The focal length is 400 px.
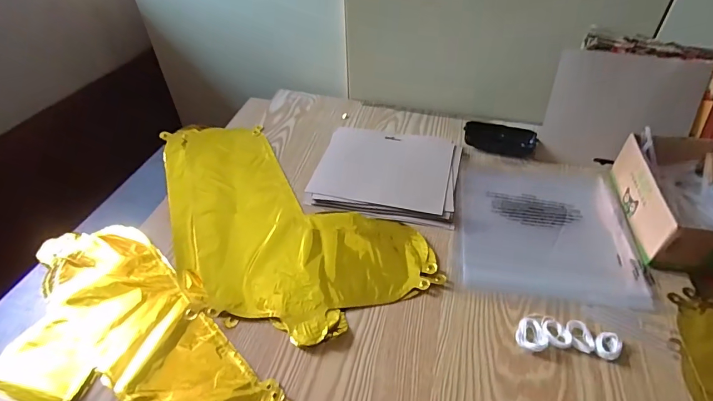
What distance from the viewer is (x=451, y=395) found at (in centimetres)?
37.5

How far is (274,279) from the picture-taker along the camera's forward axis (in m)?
0.471

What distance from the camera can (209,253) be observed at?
1.631ft

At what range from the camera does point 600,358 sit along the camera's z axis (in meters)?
0.397

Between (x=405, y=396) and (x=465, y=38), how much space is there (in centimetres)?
59.3

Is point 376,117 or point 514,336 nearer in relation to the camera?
point 514,336

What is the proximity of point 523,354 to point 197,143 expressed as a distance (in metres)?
0.557

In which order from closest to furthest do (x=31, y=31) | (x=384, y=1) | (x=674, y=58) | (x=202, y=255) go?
1. (x=202, y=255)
2. (x=674, y=58)
3. (x=384, y=1)
4. (x=31, y=31)

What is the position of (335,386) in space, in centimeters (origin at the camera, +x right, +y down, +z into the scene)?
(-2.1, 17.8, 38.5)

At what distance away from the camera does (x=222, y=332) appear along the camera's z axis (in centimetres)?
42.4

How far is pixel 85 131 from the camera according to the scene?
0.989 meters

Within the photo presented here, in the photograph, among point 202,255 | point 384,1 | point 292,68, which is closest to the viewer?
point 202,255

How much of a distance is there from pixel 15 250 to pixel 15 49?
1.353ft

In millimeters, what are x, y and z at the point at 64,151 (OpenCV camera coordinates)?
(-675, -112, 929)

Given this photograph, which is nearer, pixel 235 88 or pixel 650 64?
pixel 650 64

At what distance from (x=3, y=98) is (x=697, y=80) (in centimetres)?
124.3

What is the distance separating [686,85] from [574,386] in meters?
0.469

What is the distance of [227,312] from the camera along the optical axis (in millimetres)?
438

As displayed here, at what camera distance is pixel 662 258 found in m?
0.461

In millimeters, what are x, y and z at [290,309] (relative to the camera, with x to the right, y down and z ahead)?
(-73, 120, 442)

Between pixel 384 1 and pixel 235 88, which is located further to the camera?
pixel 235 88

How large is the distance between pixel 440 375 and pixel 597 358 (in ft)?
0.518

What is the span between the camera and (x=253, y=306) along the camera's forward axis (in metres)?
0.445
